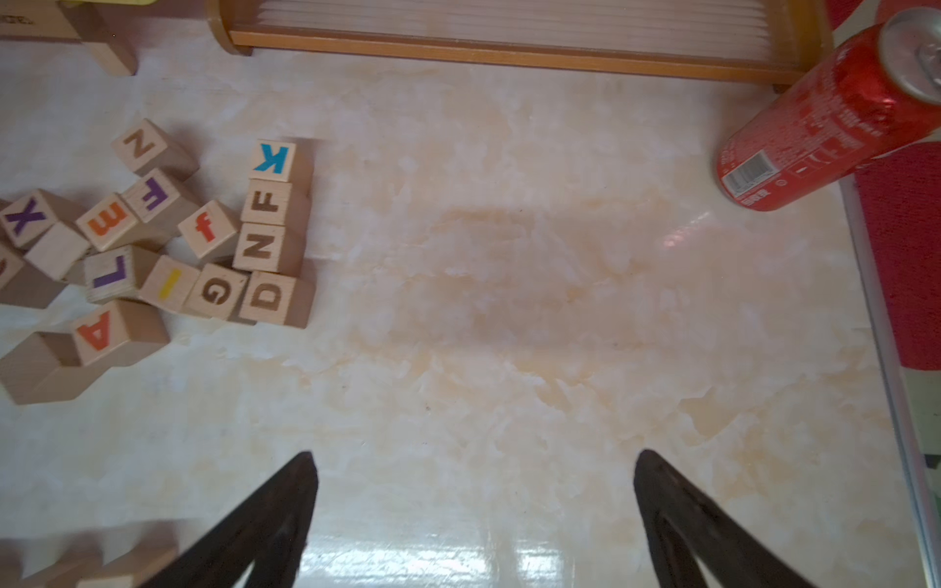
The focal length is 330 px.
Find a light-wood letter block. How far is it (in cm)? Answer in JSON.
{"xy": [145, 148], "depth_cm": 23.4}
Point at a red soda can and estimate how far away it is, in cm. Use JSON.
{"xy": [769, 166], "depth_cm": 23.1}
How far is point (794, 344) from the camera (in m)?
0.252
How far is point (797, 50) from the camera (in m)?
0.302
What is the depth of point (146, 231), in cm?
23.1
